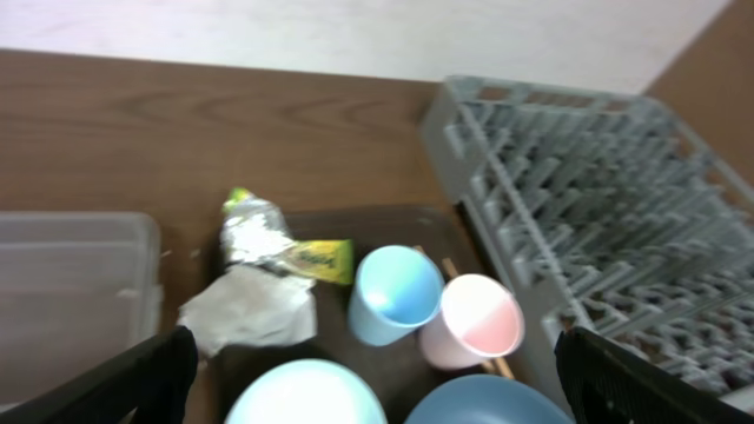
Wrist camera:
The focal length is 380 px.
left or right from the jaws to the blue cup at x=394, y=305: right
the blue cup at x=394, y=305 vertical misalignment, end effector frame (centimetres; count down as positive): 18.9
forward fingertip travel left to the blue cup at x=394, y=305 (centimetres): 24.2
